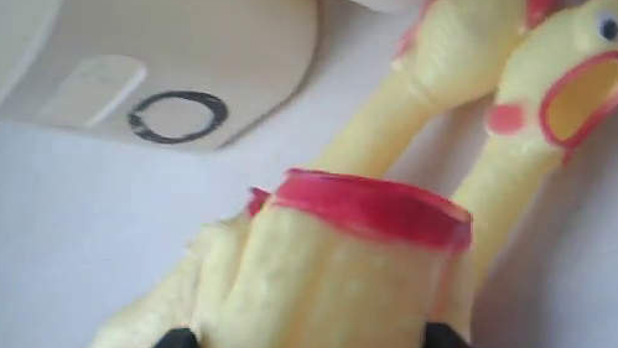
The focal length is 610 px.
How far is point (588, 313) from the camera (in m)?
0.23
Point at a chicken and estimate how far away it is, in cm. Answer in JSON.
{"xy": [448, 65], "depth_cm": 24.1}
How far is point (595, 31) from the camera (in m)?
0.20
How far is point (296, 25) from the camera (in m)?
0.33
